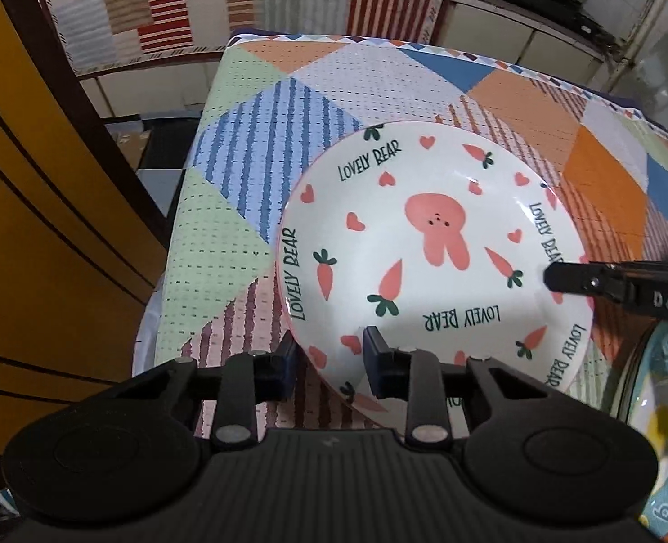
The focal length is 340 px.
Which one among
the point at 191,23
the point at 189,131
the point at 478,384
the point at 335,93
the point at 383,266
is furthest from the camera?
the point at 189,131

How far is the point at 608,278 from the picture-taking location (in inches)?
5.29

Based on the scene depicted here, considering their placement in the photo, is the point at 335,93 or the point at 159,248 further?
the point at 159,248

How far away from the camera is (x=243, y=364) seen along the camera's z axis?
0.311 ft

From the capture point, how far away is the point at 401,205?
0.21 meters

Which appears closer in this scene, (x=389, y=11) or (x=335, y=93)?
(x=335, y=93)

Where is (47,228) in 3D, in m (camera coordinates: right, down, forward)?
(-0.282, -0.039, 0.238)

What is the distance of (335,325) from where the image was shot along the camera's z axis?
6.71 inches

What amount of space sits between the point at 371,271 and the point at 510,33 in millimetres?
1213

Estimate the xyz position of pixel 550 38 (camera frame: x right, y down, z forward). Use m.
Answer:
(0.804, -0.842, 0.810)

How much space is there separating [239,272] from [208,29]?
1.07 metres

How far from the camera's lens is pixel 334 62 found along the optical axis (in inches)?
11.00

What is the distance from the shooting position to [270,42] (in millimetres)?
290

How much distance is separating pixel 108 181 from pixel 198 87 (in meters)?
0.98

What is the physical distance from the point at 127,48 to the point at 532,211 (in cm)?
129.2

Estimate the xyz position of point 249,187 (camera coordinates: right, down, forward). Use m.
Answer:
(-0.057, -0.057, 0.218)

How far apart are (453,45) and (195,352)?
1.23 metres

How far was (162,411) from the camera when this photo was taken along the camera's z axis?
0.07 meters

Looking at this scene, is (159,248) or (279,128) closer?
(279,128)

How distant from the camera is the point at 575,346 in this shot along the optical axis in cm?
15.9

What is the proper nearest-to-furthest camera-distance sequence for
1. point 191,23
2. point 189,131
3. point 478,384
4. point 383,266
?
point 478,384 → point 383,266 → point 191,23 → point 189,131

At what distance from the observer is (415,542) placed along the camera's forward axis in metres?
0.04

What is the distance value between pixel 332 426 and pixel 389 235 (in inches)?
4.52
